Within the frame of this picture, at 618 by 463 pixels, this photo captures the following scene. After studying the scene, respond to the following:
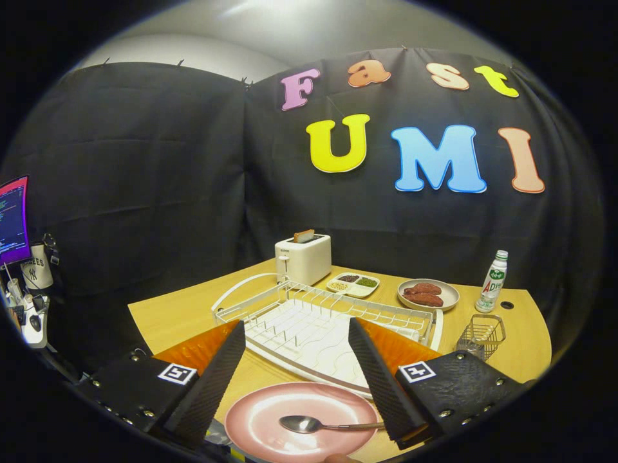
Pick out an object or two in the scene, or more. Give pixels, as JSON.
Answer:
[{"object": "pink plate", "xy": [268, 427]}, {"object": "steel spoon", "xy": [310, 424]}]

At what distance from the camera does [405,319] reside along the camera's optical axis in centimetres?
44.7

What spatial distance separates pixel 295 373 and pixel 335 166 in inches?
35.85

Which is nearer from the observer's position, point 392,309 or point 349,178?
point 392,309

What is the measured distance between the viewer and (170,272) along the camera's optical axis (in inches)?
36.03

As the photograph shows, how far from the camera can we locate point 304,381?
25.9 cm

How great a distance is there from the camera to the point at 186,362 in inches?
2.69

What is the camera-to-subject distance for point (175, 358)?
0.069 m

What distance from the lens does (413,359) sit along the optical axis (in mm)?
75

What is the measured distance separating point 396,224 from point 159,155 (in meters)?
1.185

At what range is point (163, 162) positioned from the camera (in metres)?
0.841

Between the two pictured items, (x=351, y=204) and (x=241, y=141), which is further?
(x=241, y=141)

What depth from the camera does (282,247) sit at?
0.661m

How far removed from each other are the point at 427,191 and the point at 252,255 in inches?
40.98

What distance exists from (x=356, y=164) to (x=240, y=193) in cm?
71.4

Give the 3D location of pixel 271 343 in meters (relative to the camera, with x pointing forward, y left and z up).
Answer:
(0.363, 0.074, -0.259)

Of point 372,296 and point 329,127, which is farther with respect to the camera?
point 329,127

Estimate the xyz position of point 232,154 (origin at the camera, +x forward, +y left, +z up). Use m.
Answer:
(1.137, 0.457, 0.543)
